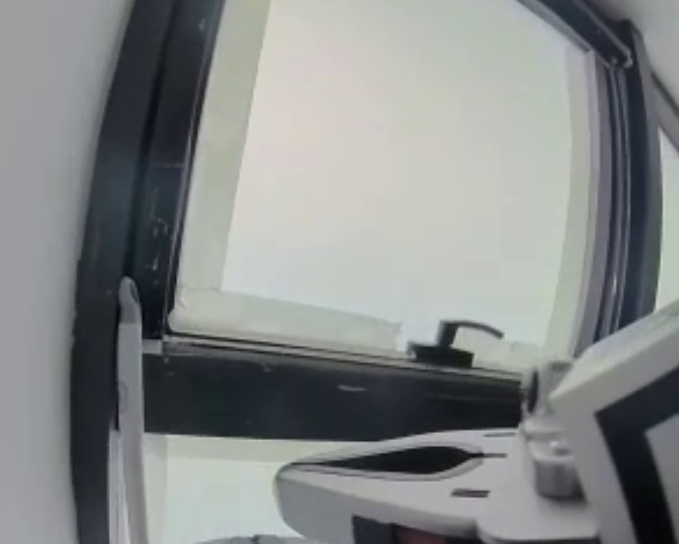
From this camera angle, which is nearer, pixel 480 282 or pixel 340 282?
pixel 340 282

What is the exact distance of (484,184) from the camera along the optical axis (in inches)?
23.07

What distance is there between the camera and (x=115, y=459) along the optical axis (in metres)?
0.259

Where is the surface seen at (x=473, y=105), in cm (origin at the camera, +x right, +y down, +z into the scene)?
(22.2, -27.3, 58.2)

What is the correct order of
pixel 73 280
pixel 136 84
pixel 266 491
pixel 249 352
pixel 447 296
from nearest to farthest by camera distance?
pixel 73 280
pixel 136 84
pixel 249 352
pixel 266 491
pixel 447 296

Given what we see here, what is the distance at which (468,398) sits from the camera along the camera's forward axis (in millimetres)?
481

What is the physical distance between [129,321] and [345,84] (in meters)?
0.421

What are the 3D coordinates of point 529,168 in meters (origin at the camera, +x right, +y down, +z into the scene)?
(0.339, -0.191, 0.635)

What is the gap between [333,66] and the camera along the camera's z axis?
48.4 cm

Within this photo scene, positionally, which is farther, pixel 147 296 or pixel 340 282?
pixel 340 282

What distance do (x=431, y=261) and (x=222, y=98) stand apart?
1.182 ft

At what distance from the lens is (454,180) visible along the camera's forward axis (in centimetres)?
56.0

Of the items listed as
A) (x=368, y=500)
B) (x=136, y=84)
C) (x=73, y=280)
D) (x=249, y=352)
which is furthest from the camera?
(x=249, y=352)

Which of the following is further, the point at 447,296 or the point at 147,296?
the point at 447,296

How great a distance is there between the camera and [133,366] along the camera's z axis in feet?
0.858

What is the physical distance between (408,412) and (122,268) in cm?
37.4

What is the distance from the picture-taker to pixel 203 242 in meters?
0.407

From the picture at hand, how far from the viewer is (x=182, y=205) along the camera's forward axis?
0.324m

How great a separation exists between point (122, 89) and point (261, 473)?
46.3 cm

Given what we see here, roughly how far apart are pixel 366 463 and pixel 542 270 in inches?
24.48

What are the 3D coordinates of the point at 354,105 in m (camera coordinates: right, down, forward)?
(0.027, -0.230, 0.494)

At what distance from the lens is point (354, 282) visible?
0.490 meters

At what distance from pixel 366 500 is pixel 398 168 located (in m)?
0.478
